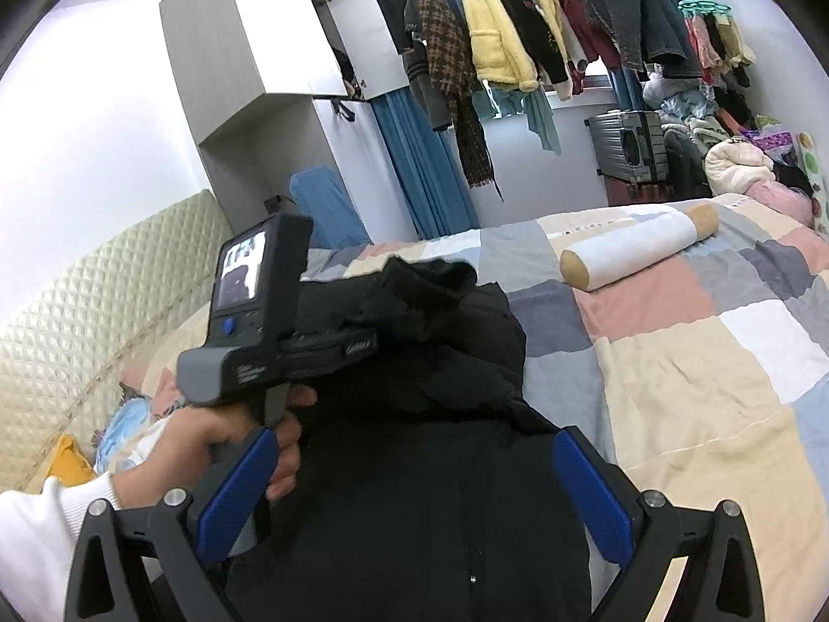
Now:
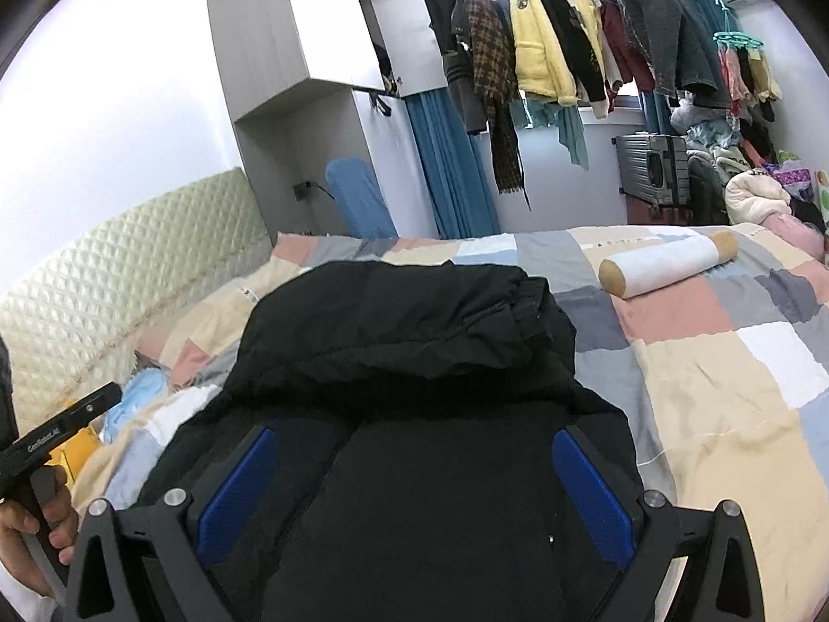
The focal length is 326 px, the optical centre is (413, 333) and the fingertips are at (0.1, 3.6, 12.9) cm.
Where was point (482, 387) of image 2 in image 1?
[420, 403]
